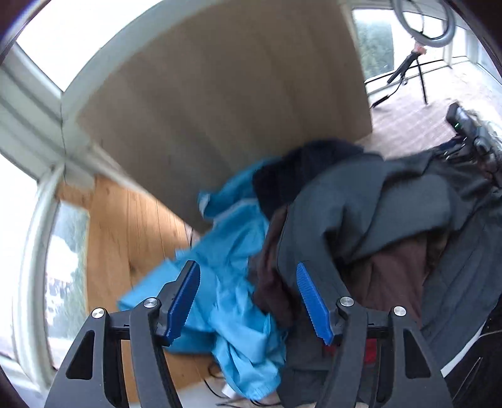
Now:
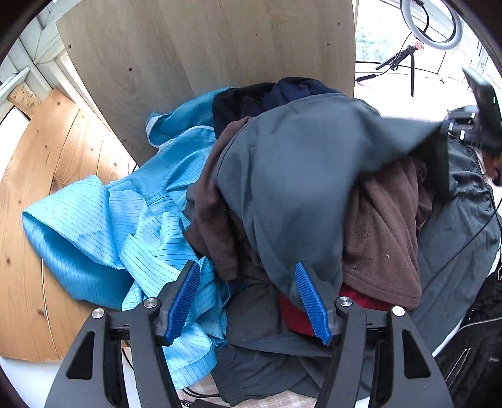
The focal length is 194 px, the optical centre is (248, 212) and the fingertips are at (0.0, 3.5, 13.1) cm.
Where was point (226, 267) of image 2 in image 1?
[284, 319]
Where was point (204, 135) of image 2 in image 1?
[251, 209]
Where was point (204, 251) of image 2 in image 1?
[268, 309]
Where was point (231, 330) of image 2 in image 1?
[289, 358]
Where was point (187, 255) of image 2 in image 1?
[257, 314]
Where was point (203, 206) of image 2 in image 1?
[265, 283]
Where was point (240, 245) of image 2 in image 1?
[293, 301]
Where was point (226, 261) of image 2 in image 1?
[284, 315]
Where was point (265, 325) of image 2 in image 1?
[313, 353]
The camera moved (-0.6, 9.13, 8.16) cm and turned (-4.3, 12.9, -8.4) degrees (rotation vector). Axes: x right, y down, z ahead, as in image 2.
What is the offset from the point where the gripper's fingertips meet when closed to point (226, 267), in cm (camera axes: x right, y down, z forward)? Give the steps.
Same point in image 1: (284, 319)
Lens distortion: too large to triangulate
Depth ≈ 21.6 cm
Right of the camera ≈ -2.5 cm
Down from the camera ≈ 6.3 cm
Offset = (right, down, depth) - fingertips = (-2.5, 6.3, 21.6) - (0.0, 3.5, 13.1) = (-2.5, 2.8, 8.5) cm
Between the fingers? no
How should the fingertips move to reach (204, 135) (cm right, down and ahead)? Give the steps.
Same point in image 1: (251, 209)
Lens distortion: too large to triangulate
Depth ≈ 31.1 cm
Right of the camera ≈ -7.7 cm
Down from the camera ≈ -13.3 cm
Offset = (right, down, depth) - fingertips = (-7.7, -13.3, 31.1) - (0.0, 3.5, 13.1) = (-7.7, -16.8, 18.0) cm
Between the fingers? no
